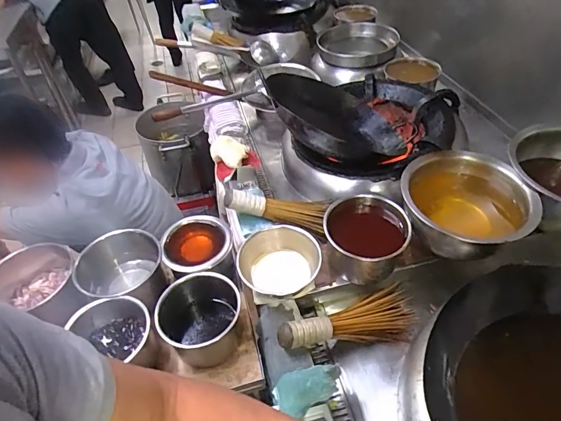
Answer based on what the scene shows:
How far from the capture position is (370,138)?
126.2 centimetres

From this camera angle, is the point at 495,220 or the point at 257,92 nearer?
the point at 495,220

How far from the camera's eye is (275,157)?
133.9cm

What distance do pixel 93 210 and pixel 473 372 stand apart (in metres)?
0.935

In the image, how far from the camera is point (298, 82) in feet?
3.871

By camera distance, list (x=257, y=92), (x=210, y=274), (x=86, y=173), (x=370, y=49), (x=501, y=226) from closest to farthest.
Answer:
(x=210, y=274)
(x=501, y=226)
(x=86, y=173)
(x=257, y=92)
(x=370, y=49)

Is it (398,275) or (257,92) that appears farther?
(257,92)

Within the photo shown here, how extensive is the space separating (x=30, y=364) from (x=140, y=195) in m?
0.960

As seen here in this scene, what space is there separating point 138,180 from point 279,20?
1026mm

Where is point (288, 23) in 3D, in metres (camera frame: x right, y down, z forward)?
(0.036, -0.844, 1.741)

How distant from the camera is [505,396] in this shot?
644 mm

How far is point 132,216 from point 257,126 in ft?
1.903

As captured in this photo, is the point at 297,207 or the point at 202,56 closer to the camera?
the point at 297,207

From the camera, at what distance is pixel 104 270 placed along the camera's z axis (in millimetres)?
852

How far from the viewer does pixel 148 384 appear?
0.366 meters

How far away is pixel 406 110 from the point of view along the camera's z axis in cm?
120.1

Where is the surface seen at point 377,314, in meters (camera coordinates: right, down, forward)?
(0.198, 0.211, 0.784)

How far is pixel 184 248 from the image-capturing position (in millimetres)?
857

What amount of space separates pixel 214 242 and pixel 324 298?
0.278 m

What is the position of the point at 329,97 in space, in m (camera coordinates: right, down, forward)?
(0.153, -0.356, 1.214)

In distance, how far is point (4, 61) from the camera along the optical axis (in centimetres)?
208.6

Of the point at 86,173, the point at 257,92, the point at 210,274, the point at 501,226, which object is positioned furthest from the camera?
the point at 257,92

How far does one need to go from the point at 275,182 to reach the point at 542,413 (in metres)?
0.827
